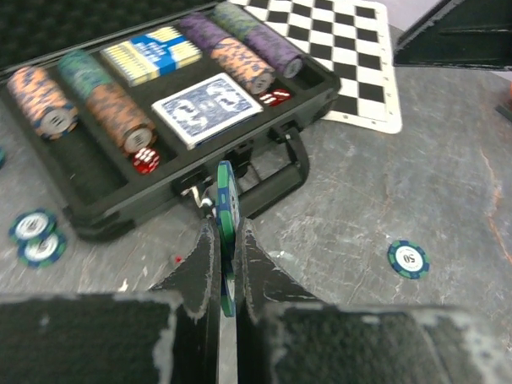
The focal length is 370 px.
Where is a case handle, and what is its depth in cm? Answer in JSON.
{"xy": [275, 187], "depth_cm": 36.6}
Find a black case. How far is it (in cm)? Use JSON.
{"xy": [27, 18], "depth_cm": 38.7}
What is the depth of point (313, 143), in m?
0.438
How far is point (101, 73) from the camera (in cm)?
37.1
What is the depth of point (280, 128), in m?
0.377
